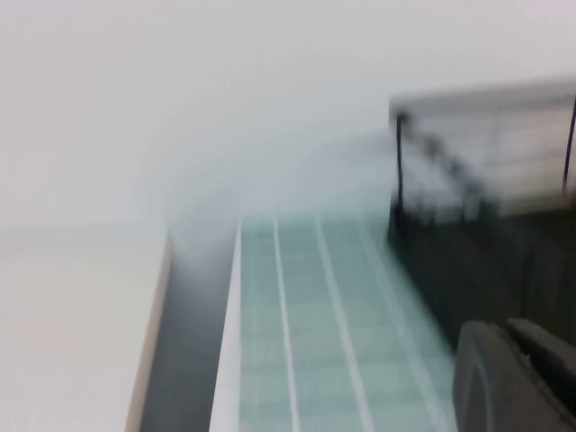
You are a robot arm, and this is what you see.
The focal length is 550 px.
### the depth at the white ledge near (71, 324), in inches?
19.7in

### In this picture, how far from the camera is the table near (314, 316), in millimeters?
479mm

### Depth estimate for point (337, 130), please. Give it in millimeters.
601mm

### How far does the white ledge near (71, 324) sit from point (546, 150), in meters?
0.531m

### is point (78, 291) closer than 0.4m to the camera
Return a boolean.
False

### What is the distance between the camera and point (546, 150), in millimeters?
623mm

